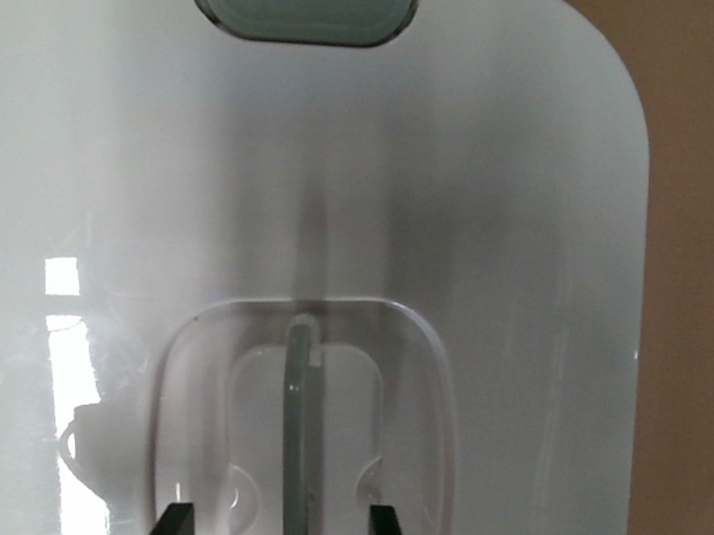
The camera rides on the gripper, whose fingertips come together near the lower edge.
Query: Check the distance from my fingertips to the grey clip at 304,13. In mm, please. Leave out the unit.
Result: 154
